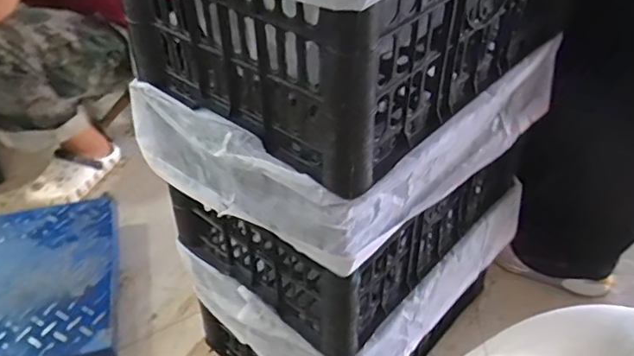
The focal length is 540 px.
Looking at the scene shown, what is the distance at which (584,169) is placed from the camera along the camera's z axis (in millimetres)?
927

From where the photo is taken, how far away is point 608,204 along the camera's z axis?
984 millimetres

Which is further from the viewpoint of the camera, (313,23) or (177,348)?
(177,348)

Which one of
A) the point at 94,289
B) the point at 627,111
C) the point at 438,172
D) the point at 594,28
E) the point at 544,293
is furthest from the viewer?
the point at 544,293

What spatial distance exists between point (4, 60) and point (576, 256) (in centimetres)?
116.6

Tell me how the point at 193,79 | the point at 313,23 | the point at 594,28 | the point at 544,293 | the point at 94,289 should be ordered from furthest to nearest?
the point at 544,293 → the point at 94,289 → the point at 594,28 → the point at 193,79 → the point at 313,23

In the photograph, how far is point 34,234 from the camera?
43.07 inches

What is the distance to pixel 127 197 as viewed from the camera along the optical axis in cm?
132.4

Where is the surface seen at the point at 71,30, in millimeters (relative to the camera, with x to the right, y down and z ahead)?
(-513, -307, 1112)

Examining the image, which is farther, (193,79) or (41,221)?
(41,221)

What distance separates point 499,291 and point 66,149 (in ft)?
3.41

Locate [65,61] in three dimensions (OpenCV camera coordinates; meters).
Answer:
(-0.532, -0.245, 1.126)

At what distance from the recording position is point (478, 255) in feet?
2.75

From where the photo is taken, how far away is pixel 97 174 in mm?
1327

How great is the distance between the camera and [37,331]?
2.997 feet

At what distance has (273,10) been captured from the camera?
1.464 ft

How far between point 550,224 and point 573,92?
310 millimetres

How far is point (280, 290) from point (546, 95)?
460 mm

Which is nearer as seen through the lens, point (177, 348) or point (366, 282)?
point (366, 282)

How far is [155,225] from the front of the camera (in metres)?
1.18

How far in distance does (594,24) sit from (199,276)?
0.66 m

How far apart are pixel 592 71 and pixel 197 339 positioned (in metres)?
0.81

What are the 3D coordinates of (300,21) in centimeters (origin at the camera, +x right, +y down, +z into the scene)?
(-1.4, -12.5, 42.9)
